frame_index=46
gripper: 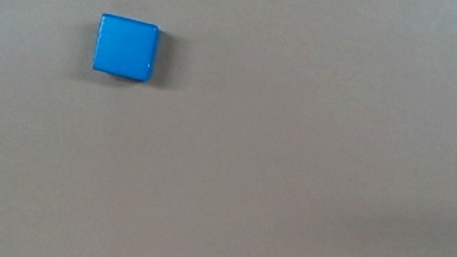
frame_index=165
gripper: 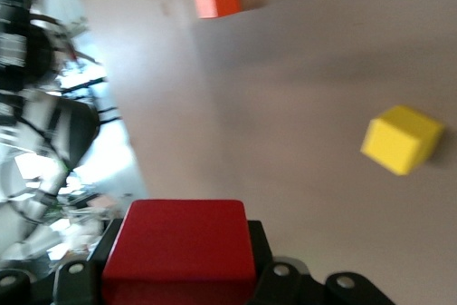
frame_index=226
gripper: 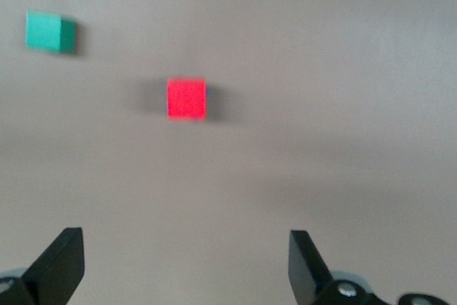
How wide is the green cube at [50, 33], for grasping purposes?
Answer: Around 67 mm.
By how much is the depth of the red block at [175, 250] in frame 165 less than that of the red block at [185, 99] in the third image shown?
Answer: 379 mm.
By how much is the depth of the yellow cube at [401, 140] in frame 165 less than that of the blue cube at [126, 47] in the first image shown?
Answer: 131 mm.
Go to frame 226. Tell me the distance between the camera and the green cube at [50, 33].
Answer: Around 491 mm.
